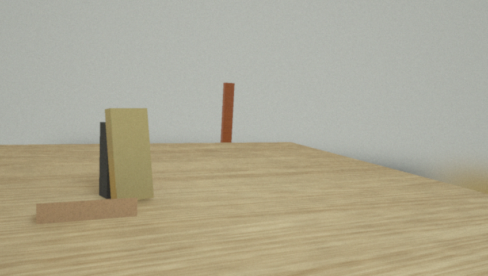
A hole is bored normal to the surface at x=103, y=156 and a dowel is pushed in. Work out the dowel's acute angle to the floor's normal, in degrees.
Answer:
Approximately 90 deg.
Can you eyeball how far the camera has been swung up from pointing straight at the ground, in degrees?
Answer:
Approximately 83 deg.
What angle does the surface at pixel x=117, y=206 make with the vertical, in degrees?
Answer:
Approximately 0 deg.
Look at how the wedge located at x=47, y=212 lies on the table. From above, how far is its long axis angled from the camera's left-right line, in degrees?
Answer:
Approximately 25 deg.
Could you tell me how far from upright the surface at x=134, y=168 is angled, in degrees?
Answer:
Approximately 11 deg.
